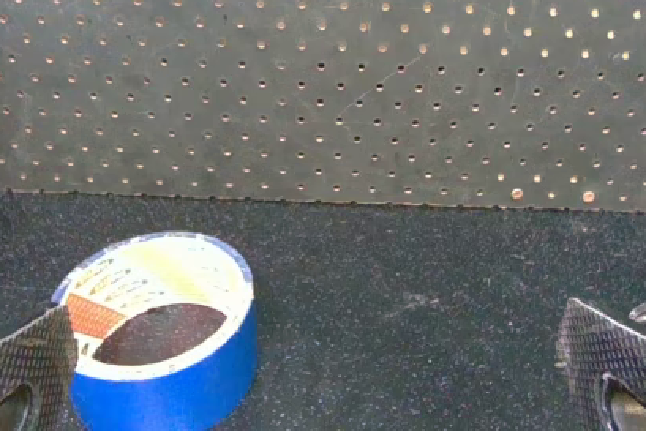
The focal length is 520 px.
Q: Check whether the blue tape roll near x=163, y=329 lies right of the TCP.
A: no
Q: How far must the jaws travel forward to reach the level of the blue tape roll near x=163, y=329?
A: about 128 millimeters
